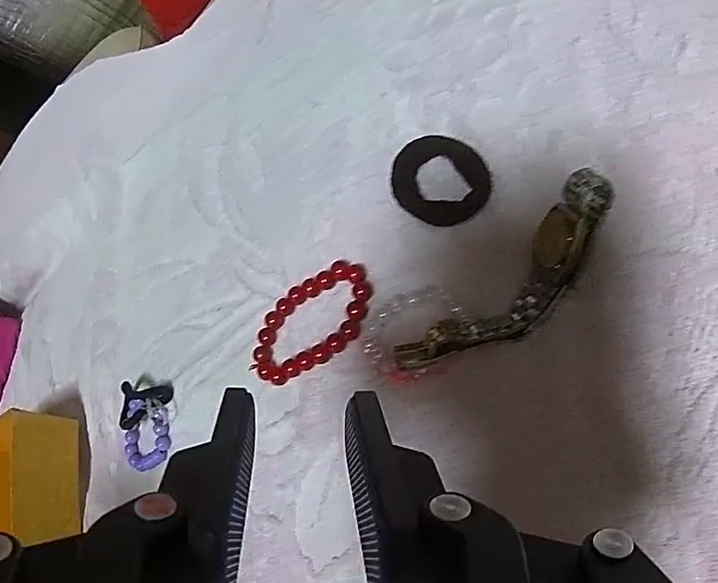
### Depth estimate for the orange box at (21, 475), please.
35.1 cm.

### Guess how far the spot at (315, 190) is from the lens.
29.5 cm.

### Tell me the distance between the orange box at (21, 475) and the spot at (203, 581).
38.6 cm.

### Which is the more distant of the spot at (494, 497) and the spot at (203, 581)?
The spot at (494, 497).

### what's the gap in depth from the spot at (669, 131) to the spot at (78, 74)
46.2 cm.

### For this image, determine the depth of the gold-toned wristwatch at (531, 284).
20.3 cm.

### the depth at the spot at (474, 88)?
24.4 cm.

